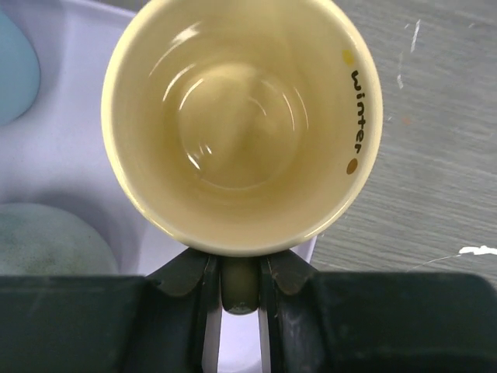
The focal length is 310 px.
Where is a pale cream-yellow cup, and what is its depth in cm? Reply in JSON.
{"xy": [314, 151], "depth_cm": 12.3}
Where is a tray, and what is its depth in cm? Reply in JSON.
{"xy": [54, 165], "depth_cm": 18.1}
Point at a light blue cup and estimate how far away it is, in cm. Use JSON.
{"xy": [19, 66], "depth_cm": 14.8}
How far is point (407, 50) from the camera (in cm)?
17.8
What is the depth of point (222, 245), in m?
0.09
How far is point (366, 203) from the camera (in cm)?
19.6
